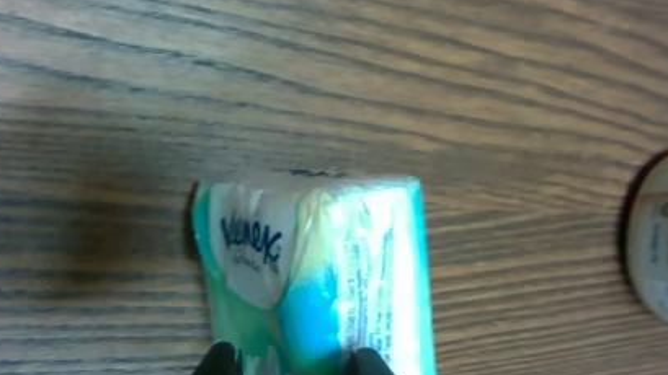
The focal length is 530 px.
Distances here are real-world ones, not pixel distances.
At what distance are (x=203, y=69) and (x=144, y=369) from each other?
76 millimetres

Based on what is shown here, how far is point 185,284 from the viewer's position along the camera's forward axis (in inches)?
5.22

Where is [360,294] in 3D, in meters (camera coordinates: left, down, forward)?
(-0.004, 0.018, 0.091)

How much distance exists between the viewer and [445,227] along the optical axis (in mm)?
163

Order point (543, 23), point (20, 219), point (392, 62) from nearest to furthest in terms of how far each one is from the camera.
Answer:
point (20, 219), point (392, 62), point (543, 23)

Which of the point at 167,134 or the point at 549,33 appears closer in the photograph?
the point at 167,134

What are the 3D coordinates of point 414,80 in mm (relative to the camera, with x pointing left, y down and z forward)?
(-23, -31, 155)

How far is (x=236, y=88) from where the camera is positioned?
5.29 inches

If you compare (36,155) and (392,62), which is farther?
(392,62)

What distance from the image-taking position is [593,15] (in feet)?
0.596

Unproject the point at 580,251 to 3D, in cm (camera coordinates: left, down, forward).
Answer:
(-8.5, 2.2, 18.7)

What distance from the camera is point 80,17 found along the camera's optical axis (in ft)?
0.390

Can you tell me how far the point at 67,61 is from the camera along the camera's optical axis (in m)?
0.118

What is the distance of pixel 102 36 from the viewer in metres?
0.121

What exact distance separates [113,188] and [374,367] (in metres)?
0.077

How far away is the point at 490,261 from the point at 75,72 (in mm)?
131

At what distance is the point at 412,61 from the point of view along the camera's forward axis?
155 millimetres

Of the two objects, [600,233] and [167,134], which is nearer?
[167,134]

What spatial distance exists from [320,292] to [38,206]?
7.3cm

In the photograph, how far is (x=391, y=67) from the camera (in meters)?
0.152

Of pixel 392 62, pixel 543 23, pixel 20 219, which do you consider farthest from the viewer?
pixel 543 23

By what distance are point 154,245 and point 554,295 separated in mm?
133

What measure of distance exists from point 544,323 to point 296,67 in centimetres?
12.0
